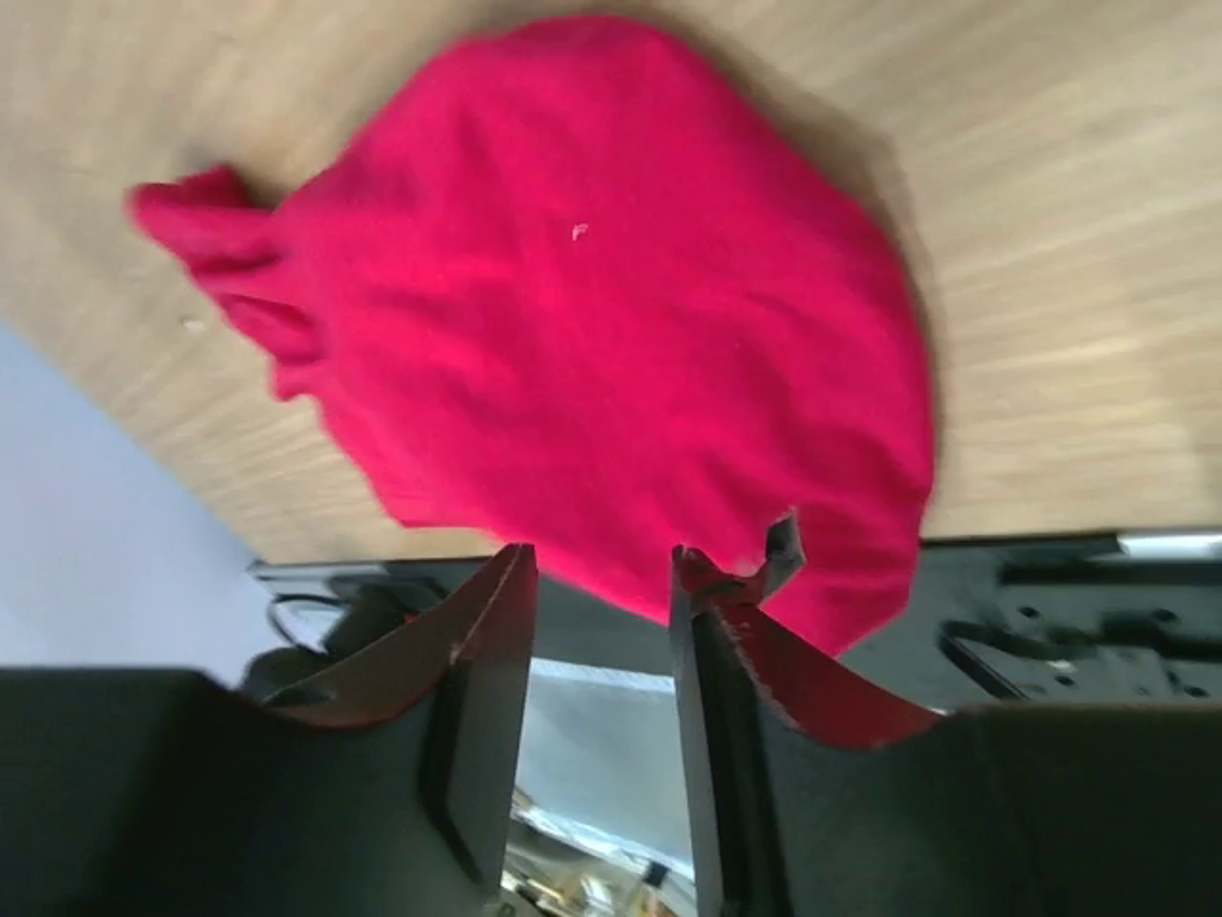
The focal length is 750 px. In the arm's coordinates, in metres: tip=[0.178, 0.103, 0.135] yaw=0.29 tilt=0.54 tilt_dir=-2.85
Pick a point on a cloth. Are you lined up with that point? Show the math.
Cloth: pixel (592, 325)
Going straight down, the gripper lands at: (787, 290)
Error right in the image ~ -0.052 m
Error up in the image ~ -0.023 m
Image right, in the arm's axes = (cos(yaw), sin(yaw)) = (cos(0.29), sin(0.29)) = (0.958, 0.286)
Image up, in the arm's axes = (-sin(yaw), cos(yaw)) = (-0.286, 0.958)
Move = error right * image right + error up * image up = -0.052 * (0.958, 0.286) + (-0.023) * (-0.286, 0.958) = (-0.043, -0.037) m
Target = tip + move = (0.178, 0.103) + (-0.043, -0.037) = (0.135, 0.066) m
Distance to move = sqrt((-0.043)**2 + (-0.037)**2) = 0.057 m
Lined up (within 0.02 m)? 0.057 >= 0.02, so no
